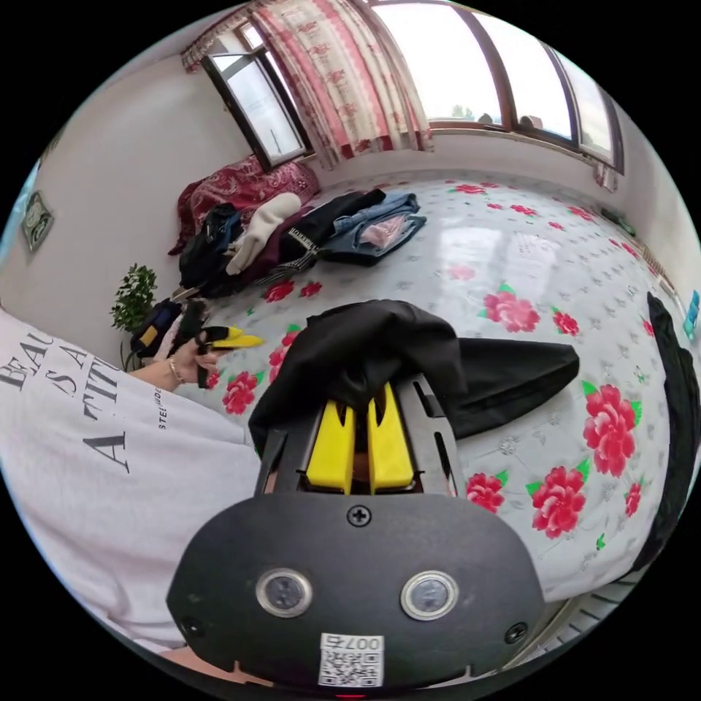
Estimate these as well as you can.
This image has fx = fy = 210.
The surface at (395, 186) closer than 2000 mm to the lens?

yes

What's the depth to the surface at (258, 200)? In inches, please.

47.4 in

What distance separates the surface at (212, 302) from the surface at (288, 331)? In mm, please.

680 mm

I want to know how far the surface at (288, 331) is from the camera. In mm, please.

603 mm

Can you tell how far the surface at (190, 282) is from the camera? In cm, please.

79.5 cm

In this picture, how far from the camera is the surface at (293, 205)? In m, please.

0.718 m

